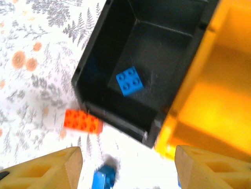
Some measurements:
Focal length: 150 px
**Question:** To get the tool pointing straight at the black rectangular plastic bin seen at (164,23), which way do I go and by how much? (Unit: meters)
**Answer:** 0.057 meters to the right, 0.071 meters up

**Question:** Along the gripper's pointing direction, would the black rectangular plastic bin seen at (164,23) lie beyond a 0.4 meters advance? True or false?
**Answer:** false

